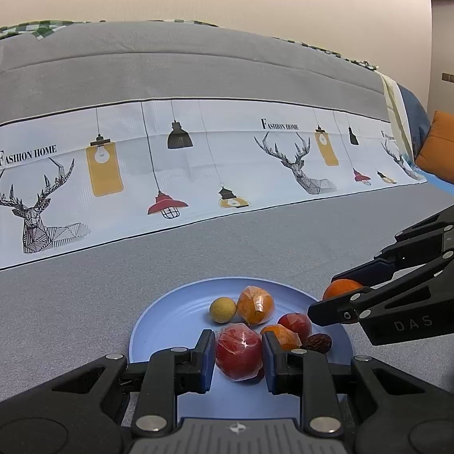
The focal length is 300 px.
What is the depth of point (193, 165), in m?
0.592
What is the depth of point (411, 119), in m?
1.145
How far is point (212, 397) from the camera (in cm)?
22.1
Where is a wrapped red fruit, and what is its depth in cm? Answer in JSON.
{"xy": [239, 352], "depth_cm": 14.4}
